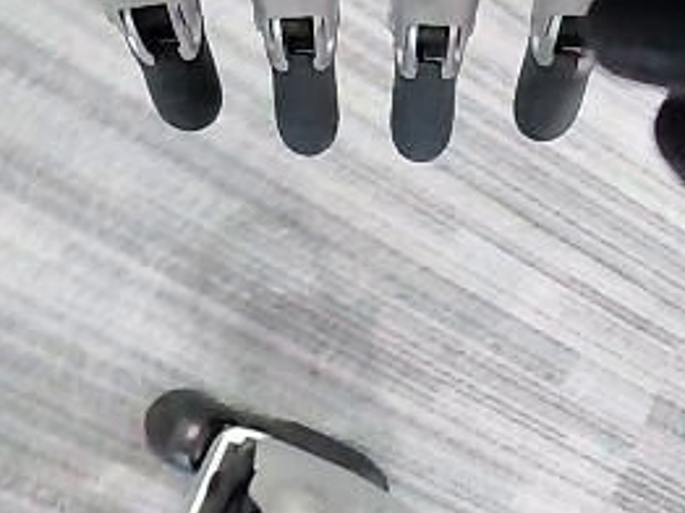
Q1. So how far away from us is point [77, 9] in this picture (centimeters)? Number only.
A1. 59.0

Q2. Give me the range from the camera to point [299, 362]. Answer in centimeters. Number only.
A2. 59.8

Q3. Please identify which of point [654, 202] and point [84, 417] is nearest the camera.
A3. point [84, 417]

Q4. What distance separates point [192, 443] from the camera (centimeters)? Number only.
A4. 56.4

